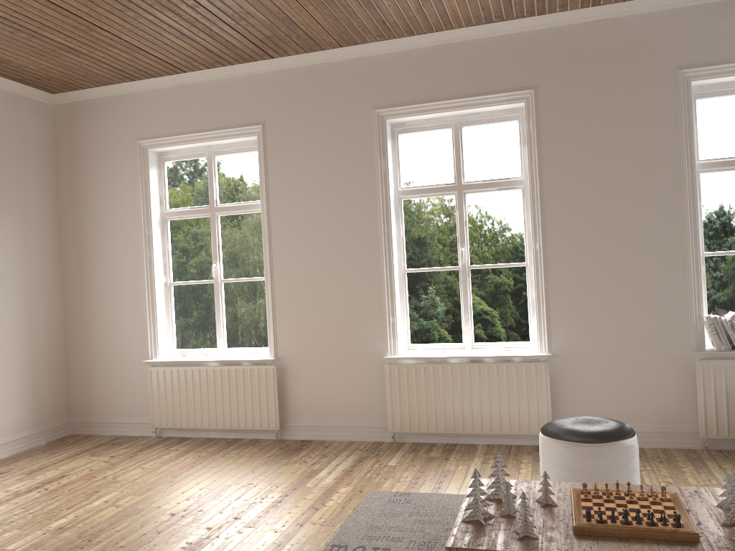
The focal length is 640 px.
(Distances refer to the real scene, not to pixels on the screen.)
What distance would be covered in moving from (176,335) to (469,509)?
386cm

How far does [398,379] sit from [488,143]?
196cm

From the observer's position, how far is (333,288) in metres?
5.09

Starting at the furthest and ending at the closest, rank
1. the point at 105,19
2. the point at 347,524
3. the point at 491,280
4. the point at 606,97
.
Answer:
the point at 491,280
the point at 606,97
the point at 105,19
the point at 347,524

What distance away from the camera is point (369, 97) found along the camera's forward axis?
4.98 metres

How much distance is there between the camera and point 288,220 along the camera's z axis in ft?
17.0

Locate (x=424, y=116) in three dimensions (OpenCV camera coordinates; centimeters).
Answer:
(44, -123, 494)

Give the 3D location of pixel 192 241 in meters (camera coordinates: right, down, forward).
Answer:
(-1.56, -0.30, 5.69)

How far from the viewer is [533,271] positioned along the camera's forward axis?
15.4 ft

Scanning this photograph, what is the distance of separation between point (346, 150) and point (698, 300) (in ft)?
9.14

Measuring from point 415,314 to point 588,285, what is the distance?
135 cm

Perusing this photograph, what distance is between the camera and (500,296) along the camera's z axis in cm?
493

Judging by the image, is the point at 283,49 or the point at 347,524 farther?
the point at 283,49

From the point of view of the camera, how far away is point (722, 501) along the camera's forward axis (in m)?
2.56

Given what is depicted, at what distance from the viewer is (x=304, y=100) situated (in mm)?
5139

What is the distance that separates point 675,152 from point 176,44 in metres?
3.65

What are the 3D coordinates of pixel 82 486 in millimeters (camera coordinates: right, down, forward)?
(-1904, 1410, 4247)

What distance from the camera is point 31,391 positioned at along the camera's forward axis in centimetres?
544

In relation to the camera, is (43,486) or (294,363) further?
(294,363)

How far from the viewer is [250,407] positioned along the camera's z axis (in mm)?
5230

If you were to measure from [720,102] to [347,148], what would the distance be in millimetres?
2706

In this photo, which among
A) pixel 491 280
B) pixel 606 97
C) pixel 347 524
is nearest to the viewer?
pixel 347 524

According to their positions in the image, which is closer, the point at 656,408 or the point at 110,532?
the point at 110,532
